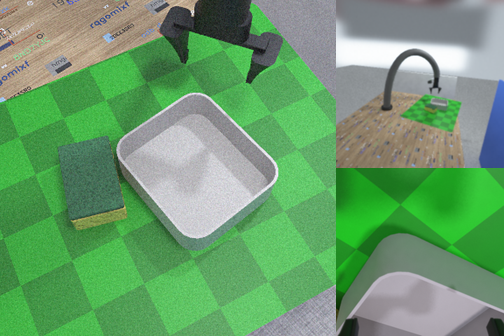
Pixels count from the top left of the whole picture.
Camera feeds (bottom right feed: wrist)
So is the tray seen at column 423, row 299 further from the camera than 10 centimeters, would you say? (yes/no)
yes
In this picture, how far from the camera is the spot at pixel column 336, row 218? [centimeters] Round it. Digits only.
18
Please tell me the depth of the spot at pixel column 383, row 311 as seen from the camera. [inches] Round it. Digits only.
10
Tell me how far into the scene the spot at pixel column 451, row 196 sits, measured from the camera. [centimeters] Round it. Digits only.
17
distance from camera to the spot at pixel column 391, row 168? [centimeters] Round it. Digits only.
15
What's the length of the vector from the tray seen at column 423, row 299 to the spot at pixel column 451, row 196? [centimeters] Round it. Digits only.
12
